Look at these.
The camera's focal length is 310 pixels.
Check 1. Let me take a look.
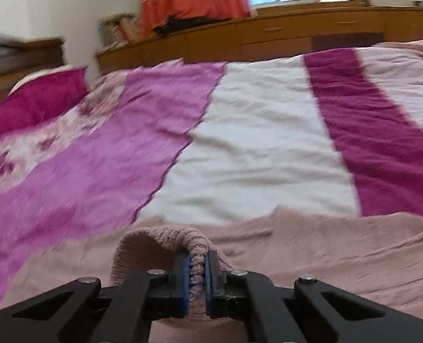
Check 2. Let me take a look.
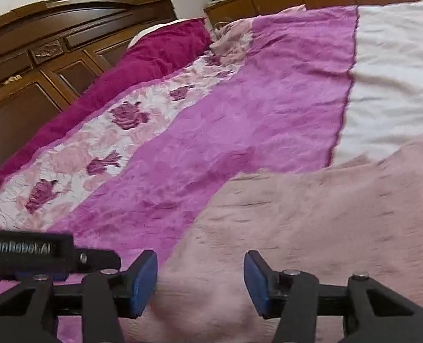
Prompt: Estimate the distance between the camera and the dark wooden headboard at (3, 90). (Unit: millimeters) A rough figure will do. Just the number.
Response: 950

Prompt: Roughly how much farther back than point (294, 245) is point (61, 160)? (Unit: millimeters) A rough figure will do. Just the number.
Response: 471

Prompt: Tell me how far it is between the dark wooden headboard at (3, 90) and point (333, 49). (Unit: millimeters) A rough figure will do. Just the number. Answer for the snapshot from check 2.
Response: 1108

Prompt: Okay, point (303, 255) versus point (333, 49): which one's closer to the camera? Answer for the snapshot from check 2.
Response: point (303, 255)

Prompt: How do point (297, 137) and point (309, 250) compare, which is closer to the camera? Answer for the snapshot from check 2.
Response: point (309, 250)

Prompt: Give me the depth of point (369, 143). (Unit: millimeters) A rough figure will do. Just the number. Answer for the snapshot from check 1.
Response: 471

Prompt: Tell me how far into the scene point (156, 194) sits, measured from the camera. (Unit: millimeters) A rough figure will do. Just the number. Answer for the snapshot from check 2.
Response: 460

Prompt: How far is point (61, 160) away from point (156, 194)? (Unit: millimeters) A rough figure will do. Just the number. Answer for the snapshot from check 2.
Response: 360

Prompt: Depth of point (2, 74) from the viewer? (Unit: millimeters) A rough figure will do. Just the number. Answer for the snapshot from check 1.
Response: 1355

